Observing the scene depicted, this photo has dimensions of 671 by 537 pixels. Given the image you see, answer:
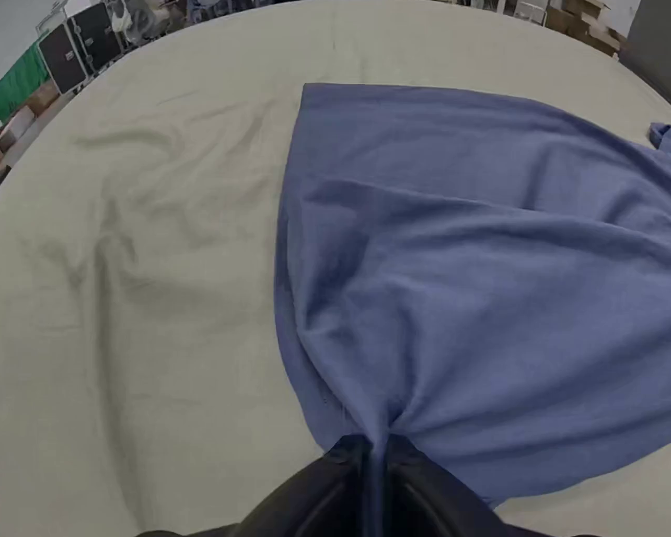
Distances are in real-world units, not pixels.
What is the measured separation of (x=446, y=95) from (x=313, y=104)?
0.426 feet

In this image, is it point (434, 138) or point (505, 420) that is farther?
point (434, 138)

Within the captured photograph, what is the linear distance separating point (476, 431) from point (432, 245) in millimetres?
124

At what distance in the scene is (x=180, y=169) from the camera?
0.22 m

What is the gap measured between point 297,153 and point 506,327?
0.640 ft

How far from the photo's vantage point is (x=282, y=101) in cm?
26.3

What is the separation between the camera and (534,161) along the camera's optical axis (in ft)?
0.71

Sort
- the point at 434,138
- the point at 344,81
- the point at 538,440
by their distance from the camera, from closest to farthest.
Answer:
the point at 538,440 → the point at 434,138 → the point at 344,81

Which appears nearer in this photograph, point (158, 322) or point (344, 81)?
point (158, 322)

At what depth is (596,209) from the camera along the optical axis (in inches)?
7.47

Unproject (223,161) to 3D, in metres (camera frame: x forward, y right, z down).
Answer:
(0.220, -0.089, -0.086)

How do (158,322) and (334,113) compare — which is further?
(334,113)

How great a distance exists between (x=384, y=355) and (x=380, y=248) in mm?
72

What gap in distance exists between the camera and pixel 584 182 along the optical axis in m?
0.20

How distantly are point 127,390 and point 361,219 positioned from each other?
183 millimetres

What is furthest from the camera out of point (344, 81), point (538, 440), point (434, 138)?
point (344, 81)

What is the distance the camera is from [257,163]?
0.21m

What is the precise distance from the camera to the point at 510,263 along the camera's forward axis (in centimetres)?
17.6

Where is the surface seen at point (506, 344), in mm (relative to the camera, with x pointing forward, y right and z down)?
(159, 106, 45)

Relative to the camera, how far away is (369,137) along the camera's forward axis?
0.24m

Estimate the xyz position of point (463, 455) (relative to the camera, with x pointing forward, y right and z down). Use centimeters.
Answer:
(14.0, 7.4, 10.9)

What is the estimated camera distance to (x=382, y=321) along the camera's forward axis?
0.555 feet

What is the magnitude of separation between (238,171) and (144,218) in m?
0.08
